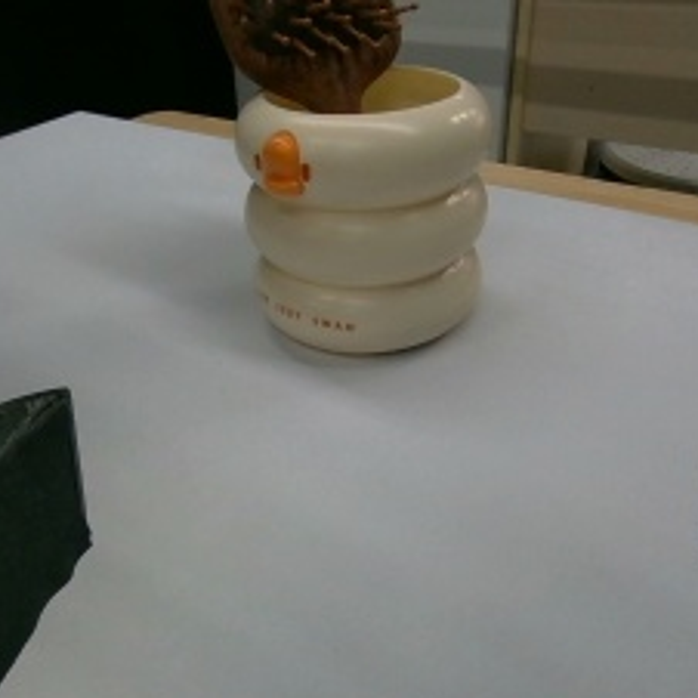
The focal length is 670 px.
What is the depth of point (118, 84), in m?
1.267
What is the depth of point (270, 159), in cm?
24.0
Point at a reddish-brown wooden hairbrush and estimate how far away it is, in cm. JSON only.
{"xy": [313, 47], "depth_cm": 25.8}
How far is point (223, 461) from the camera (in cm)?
24.1
